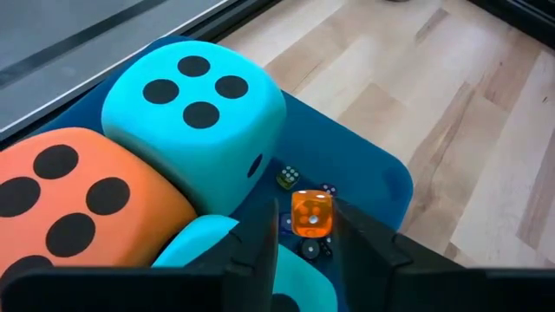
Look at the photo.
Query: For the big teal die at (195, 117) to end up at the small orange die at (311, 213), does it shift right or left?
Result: right
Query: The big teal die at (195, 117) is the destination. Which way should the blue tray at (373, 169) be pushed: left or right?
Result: left
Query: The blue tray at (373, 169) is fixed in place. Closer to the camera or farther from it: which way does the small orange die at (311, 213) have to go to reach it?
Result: farther
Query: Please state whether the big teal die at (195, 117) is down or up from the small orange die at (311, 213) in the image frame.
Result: up
